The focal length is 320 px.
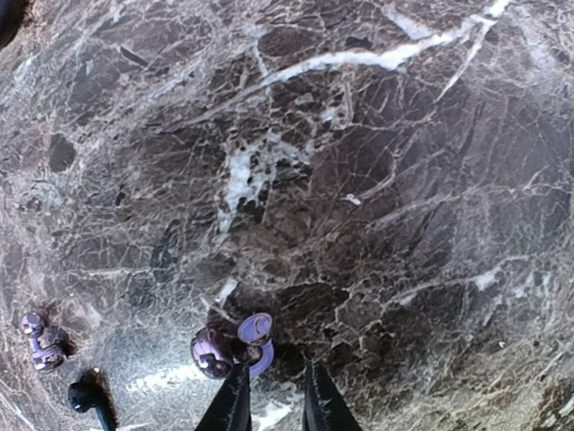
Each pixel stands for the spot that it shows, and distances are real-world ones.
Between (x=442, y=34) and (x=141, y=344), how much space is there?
0.536ft

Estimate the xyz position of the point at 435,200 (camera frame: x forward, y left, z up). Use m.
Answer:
(0.098, -0.050, 0.005)

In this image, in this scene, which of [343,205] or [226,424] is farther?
[343,205]

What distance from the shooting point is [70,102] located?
10.3cm

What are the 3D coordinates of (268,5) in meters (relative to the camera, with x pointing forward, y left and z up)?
(0.096, 0.006, 0.075)

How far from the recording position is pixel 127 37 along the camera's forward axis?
0.099 m

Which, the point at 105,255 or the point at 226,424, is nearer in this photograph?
the point at 226,424

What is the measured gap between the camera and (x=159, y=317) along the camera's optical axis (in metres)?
0.107

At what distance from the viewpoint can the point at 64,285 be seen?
0.359 ft

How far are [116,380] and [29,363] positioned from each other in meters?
0.062

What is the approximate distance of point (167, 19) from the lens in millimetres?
98

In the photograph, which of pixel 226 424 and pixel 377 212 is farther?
pixel 377 212

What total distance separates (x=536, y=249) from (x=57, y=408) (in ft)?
0.783

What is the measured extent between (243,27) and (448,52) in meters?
0.074

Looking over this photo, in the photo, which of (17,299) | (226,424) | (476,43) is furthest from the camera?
(17,299)

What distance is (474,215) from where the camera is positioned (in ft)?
0.320

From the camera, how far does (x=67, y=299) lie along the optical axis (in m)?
0.110

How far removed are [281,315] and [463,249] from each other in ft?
0.221

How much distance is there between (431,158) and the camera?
0.097 metres

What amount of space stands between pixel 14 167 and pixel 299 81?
0.432 feet

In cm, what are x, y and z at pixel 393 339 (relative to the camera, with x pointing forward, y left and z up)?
(10.3, -3.8, -4.4)

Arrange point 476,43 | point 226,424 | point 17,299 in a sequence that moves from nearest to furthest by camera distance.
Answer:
point 226,424
point 476,43
point 17,299

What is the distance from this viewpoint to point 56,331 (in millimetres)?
112
